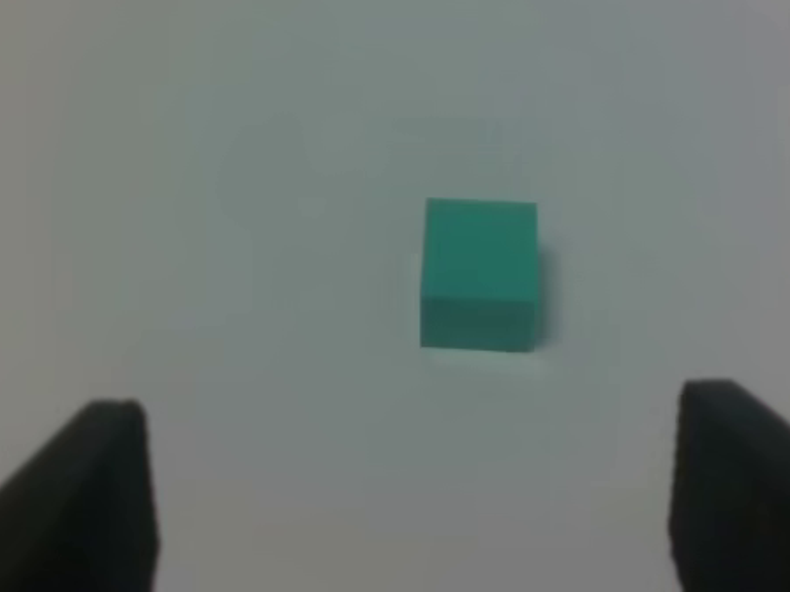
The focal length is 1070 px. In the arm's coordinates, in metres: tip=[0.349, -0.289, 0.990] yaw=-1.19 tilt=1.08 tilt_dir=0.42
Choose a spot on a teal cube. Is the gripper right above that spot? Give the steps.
Teal cube: pixel (480, 277)
Spot straight below the gripper: below the image
Error right in the image ≈ 0.031 m
Error up in the image ≈ 0.151 m
Image right, in the arm's axes = (cos(yaw), sin(yaw)) = (cos(-1.19), sin(-1.19)) = (0.372, -0.928)
Image up, in the arm's axes = (-sin(yaw), cos(yaw)) = (0.928, 0.372)
Move = error right × image right + error up × image up = 0.031 × (0.372, -0.928) + 0.151 × (0.928, 0.372) = (0.152, 0.027) m
Goal = tip + move = (0.349, -0.289) + (0.152, 0.027) = (0.501, -0.262) m
Distance to move = √(0.152² + 0.027²) = 0.154 m
Lined up (within 0.02 m)? 0.154 ≥ 0.02, so no
